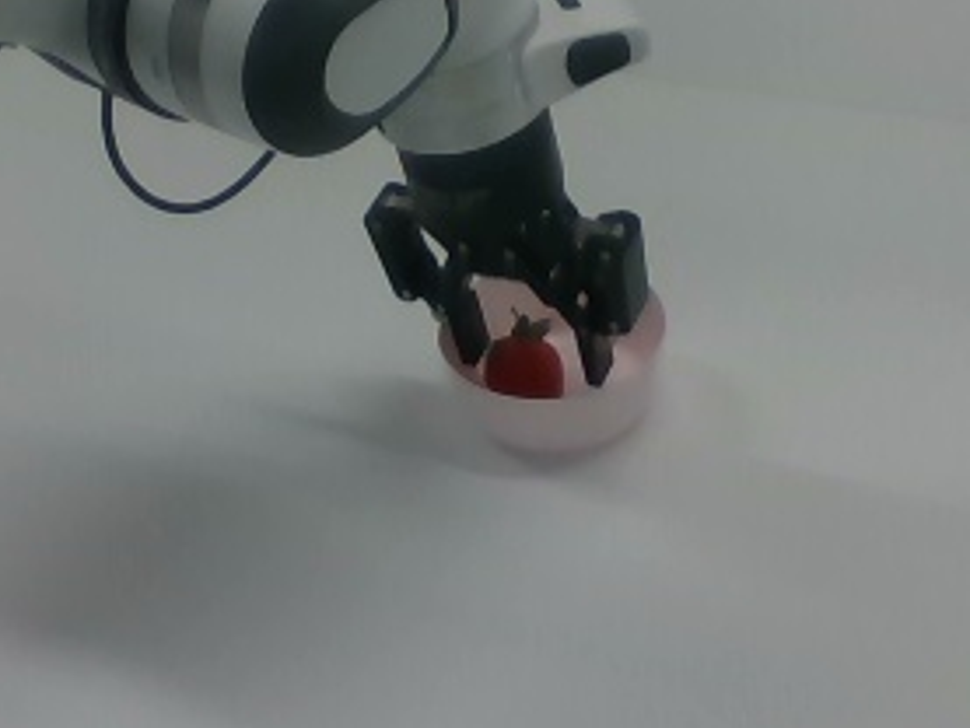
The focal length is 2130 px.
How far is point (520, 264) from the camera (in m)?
1.02
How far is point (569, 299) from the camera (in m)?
1.03
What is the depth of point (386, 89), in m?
0.86
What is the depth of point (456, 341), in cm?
109.5
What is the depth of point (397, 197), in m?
1.06
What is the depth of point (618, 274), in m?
1.00
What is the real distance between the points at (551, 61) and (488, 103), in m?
0.04
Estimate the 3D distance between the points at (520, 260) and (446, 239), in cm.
4.5
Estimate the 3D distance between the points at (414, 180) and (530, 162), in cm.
5.5
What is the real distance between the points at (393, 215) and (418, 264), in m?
0.04
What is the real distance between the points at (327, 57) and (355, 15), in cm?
2.0
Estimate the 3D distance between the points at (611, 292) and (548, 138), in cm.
8.3
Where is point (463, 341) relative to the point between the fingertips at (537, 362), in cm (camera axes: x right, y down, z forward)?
-3.8, -1.1, -0.1
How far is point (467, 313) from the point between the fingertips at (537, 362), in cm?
4.4
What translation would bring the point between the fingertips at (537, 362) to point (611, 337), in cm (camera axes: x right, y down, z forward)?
3.3, -1.6, -3.8
